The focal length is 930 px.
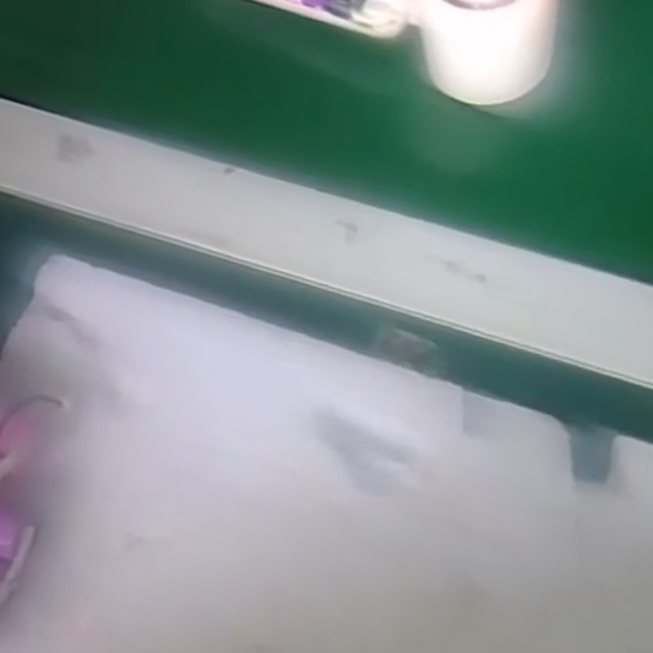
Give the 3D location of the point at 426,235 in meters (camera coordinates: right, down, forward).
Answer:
(0.041, -0.037, 0.373)

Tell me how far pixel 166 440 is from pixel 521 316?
0.469 ft

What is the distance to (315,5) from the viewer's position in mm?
401

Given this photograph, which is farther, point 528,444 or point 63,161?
point 63,161

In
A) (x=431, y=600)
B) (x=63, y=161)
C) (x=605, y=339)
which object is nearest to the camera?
(x=431, y=600)

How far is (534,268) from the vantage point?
1.187ft

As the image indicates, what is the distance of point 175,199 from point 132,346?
7.0cm

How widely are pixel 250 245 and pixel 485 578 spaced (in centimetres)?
15.6

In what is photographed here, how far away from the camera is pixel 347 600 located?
0.32m

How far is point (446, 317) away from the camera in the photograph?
36.4cm

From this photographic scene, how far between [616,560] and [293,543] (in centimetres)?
11.0

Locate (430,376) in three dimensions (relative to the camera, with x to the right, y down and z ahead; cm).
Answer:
(3.9, 1.9, 34.7)

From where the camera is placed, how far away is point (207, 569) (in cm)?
32.2

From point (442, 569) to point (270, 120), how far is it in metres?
0.24

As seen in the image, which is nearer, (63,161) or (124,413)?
(124,413)

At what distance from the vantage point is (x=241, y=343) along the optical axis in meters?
0.35

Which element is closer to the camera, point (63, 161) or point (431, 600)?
point (431, 600)

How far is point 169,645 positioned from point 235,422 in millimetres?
78

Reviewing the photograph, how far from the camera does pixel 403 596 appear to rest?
1.049ft

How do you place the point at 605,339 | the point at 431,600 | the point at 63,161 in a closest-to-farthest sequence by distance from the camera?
the point at 431,600 → the point at 605,339 → the point at 63,161

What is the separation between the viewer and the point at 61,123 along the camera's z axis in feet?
1.29

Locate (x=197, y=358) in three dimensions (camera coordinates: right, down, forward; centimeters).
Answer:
(-4.8, 1.2, 34.6)

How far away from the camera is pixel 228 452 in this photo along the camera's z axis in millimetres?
334
